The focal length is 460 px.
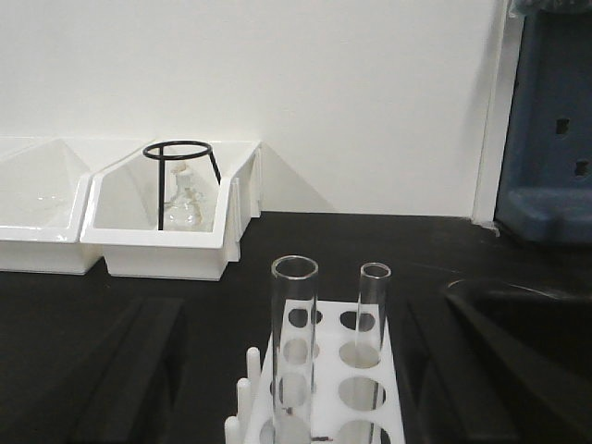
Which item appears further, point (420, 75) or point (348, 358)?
point (420, 75)

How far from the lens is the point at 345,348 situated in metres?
0.254

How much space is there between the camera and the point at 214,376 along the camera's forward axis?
0.371 metres

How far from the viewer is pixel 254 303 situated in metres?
0.468

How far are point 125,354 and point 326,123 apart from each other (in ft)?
1.926

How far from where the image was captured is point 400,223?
655 mm

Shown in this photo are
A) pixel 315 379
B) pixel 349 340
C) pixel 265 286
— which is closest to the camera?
pixel 315 379

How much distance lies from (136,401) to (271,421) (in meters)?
0.152

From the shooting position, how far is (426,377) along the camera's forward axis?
89 millimetres

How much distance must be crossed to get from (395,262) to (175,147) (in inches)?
12.34

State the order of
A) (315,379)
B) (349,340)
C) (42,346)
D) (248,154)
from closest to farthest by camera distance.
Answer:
(315,379)
(349,340)
(42,346)
(248,154)

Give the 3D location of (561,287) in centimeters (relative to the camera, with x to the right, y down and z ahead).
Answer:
(28.3, 8.6, 49.3)

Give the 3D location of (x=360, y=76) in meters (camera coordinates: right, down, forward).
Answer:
(0.088, -0.177, 0.623)

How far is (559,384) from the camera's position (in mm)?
72

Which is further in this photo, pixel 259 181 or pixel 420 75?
pixel 259 181

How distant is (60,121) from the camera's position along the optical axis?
689mm

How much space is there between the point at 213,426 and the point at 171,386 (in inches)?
10.16

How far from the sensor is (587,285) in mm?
496

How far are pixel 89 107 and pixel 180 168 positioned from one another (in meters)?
0.230

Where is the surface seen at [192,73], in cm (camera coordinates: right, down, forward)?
(-14.3, -18.6, 64.4)

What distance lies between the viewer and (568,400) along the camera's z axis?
67 mm

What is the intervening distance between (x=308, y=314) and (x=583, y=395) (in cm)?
11.3
